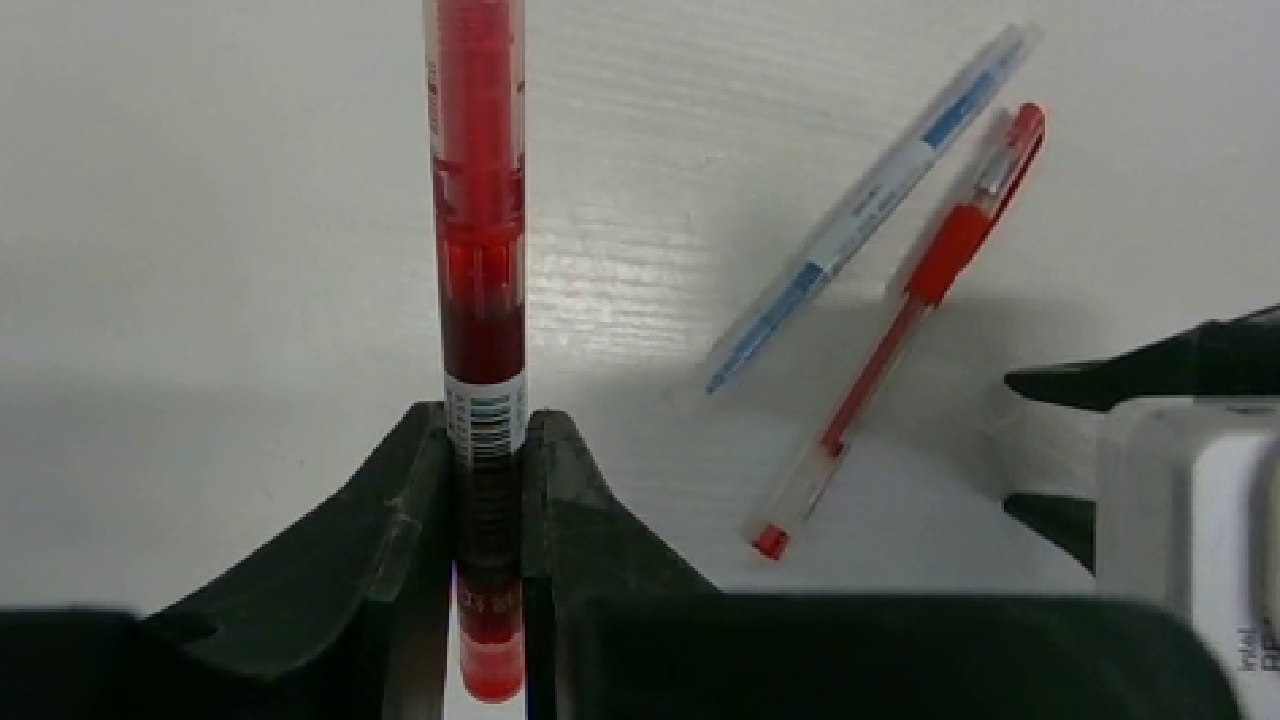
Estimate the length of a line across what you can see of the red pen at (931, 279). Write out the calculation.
Actual size ≈ 14.8 cm
Endpoints: (758, 550), (1040, 111)
Size in the image = √((1040 − 758)² + (550 − 111)²) = 522 px
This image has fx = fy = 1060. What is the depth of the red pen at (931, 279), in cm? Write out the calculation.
Depth = focal length × actual size ÷ size in the image = 1060 × 14.8 ÷ 522 = 30.1 cm
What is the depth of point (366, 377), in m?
0.265
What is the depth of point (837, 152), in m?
0.294
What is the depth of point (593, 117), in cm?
27.9
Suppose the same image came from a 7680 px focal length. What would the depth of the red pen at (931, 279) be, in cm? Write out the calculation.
Depth = focal length × actual size ÷ size in the image = 7680 × 14.8 ÷ 522 = 217.7 cm
